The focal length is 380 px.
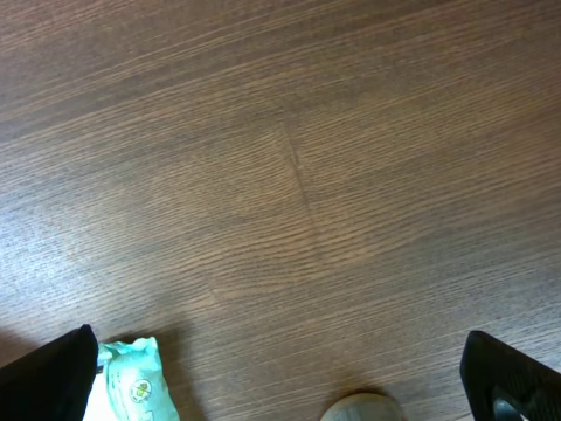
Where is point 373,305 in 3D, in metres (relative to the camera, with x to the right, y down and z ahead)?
(0.060, 0.062, 0.246)

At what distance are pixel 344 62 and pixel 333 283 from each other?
144mm

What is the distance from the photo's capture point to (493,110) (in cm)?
24.5

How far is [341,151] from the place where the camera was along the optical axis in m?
0.25

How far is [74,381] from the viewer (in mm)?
85

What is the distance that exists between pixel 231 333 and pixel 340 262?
8.5 cm

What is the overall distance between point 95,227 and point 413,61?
0.23m

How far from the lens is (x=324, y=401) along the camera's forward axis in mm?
247

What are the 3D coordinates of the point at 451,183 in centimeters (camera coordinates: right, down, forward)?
(11.1, -1.8, 24.6)

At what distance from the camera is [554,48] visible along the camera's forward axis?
24.5cm

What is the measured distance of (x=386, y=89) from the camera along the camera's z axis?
0.806ft

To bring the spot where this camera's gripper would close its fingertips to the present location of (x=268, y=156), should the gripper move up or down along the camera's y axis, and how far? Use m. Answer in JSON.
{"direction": "up", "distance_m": 0.070}

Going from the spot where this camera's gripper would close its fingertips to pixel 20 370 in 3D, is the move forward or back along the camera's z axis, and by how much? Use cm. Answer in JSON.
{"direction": "back", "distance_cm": 2.5}

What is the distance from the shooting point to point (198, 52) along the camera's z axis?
24.6 centimetres

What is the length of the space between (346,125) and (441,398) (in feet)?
0.62

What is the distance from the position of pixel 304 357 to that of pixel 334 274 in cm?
5.8

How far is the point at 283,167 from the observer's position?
0.25 metres

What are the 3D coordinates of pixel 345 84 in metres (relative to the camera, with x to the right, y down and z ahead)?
(0.042, -0.082, 0.246)

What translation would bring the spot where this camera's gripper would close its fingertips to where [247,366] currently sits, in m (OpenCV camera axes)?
(-0.021, 0.067, 0.152)

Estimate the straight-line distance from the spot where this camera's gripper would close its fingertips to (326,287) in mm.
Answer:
155

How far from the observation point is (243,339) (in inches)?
9.72

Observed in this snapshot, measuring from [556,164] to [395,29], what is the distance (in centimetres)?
13.7
